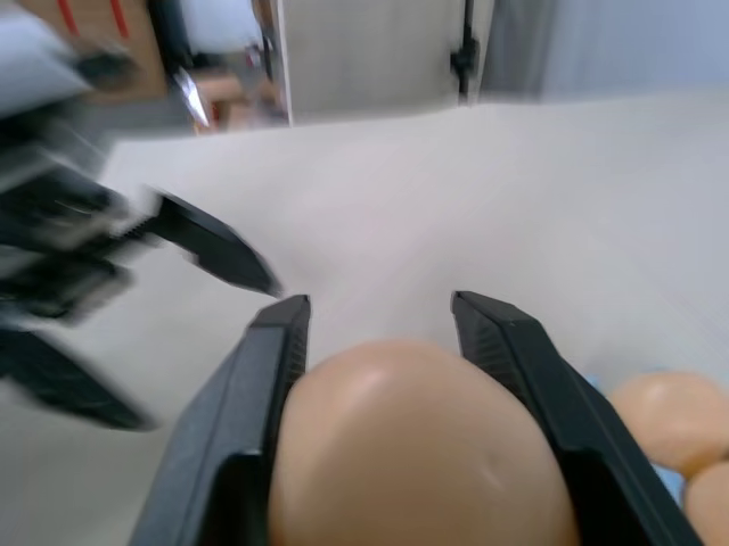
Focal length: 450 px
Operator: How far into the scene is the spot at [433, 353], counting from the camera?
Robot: 2.6 inches, roughly.
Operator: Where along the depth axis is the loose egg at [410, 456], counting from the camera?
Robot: Maybe 2.2 inches.
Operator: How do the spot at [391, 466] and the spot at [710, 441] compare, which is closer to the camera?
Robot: It looks like the spot at [391, 466] is nearer.
